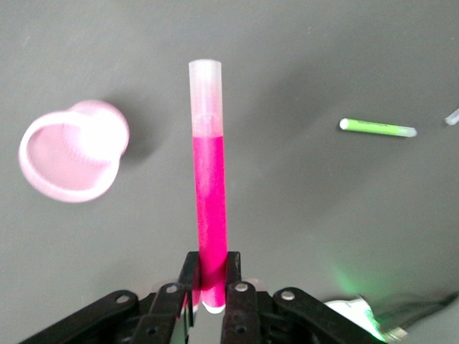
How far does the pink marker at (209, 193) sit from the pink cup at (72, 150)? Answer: 30.4 cm
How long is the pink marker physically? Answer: 12.9 cm
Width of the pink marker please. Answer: 1.5 cm
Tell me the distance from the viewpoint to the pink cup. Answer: 36.3 cm
